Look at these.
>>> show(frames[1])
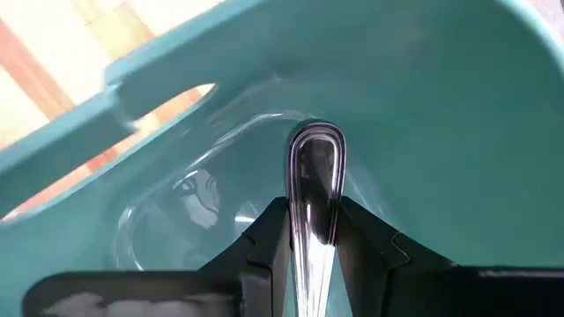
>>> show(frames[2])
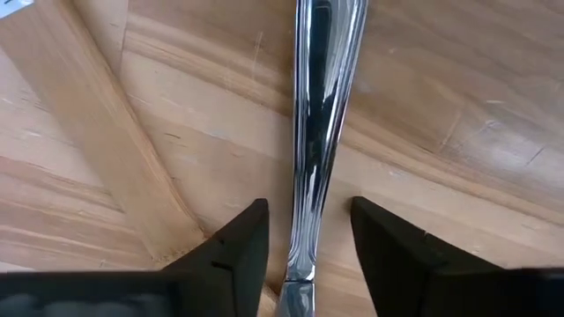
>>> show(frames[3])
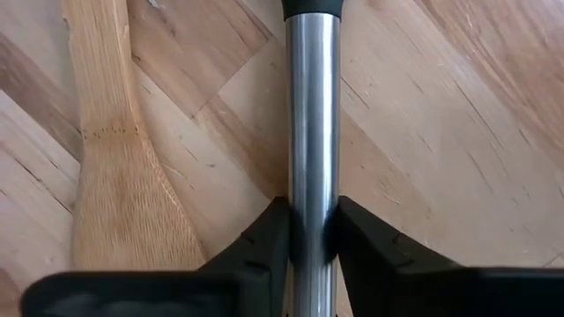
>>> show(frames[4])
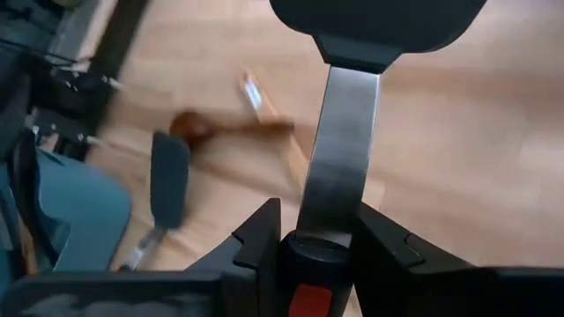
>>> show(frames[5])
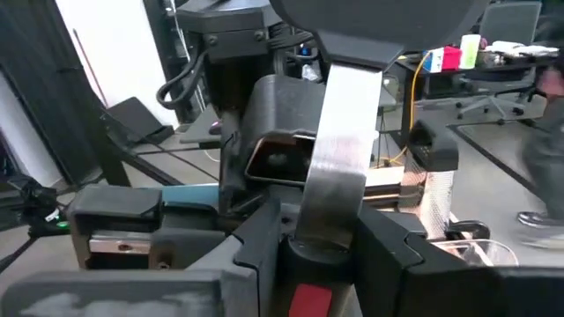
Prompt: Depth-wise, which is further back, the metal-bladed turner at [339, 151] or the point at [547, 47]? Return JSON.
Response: {"value": "point at [547, 47]"}

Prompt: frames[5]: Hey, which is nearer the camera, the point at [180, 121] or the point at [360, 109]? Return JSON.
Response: {"value": "point at [360, 109]"}

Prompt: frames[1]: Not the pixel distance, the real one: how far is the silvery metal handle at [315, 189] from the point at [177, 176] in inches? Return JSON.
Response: {"value_in": 3.4}

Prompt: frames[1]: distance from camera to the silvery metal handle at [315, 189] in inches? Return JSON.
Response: {"value_in": 3.9}

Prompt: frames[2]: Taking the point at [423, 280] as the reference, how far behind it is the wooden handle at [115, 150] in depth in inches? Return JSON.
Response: {"value_in": 1.4}

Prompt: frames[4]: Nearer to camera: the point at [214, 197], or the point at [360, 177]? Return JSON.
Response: {"value": "point at [360, 177]"}

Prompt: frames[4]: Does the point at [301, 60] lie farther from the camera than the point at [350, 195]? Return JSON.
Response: {"value": true}

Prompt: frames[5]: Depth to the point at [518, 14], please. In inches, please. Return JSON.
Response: {"value_in": 104.7}

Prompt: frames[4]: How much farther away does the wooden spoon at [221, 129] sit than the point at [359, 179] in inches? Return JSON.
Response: {"value_in": 11.2}

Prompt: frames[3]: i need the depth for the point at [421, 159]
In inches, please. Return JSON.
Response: {"value_in": 3.7}

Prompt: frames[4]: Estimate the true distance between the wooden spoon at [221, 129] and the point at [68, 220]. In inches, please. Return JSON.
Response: {"value_in": 8.3}

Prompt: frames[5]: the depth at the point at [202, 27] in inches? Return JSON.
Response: {"value_in": 6.5}

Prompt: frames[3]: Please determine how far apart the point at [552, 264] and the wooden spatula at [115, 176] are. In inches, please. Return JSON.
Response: {"value_in": 6.1}

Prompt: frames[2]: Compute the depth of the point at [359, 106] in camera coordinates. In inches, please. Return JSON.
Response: {"value_in": 4.2}

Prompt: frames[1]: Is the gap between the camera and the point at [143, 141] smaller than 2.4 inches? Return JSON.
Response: {"value": false}

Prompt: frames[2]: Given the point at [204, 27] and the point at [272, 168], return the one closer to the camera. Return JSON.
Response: {"value": "point at [204, 27]"}

